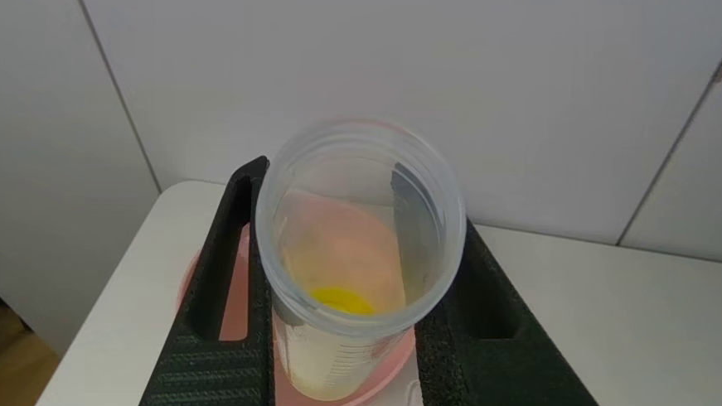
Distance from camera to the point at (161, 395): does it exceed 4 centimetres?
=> yep
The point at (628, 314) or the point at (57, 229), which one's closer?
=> The point at (628, 314), I think.
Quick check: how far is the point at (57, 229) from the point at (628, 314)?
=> About 58.3 centimetres apart.
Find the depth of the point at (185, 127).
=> It's roughly 42.7 centimetres from the lens.
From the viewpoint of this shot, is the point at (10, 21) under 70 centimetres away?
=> yep
